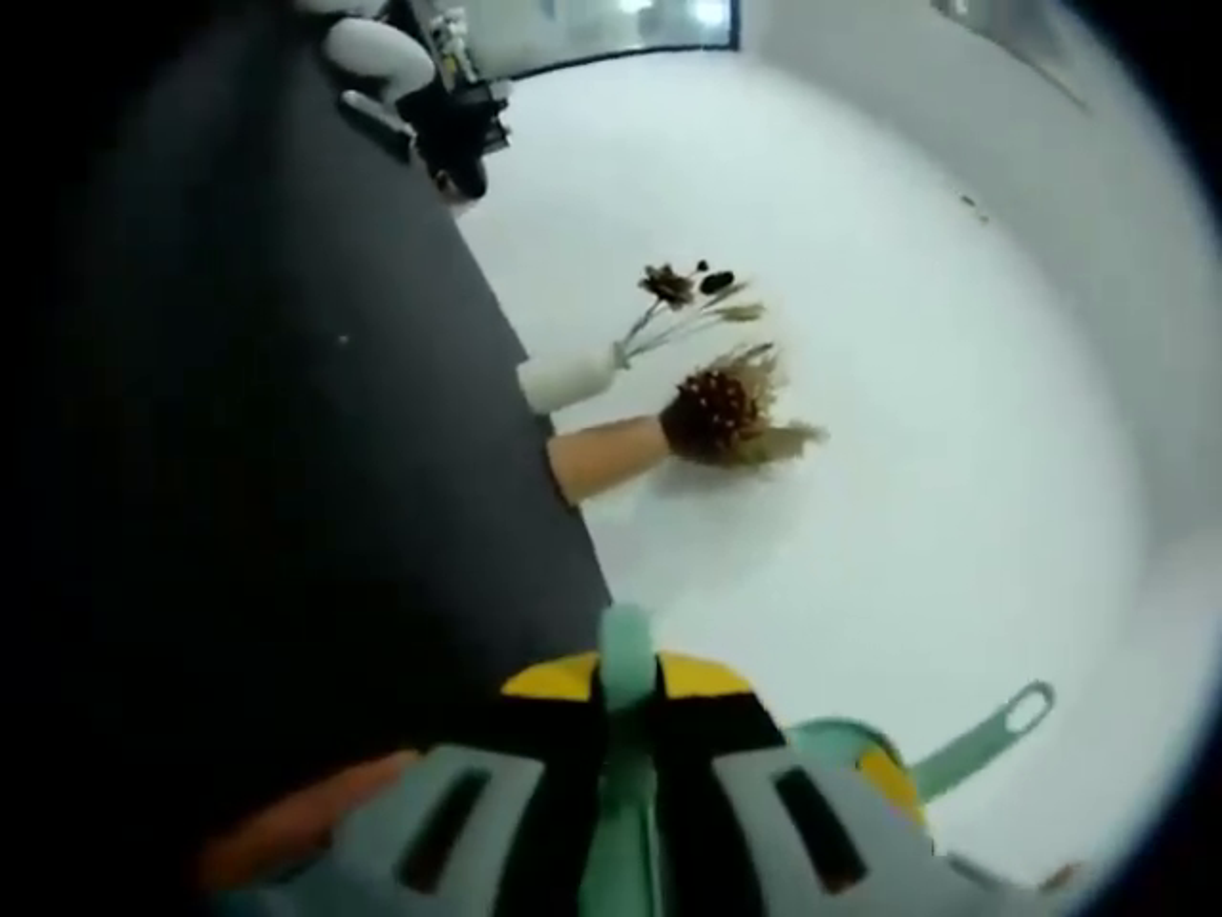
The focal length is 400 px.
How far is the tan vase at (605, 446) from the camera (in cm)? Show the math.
Physical span: about 7.3 cm
Opposite edges: (596, 427), (622, 483)
Span in the image = sqrt((622 - 596)^2 + (483 - 427)^2) = 62 px
Depth = focal length * physical span / span in the image = 400 * 7.3 / 62 = 47.1 cm
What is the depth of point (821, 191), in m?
0.803
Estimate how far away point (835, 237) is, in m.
0.742
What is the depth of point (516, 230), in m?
0.831
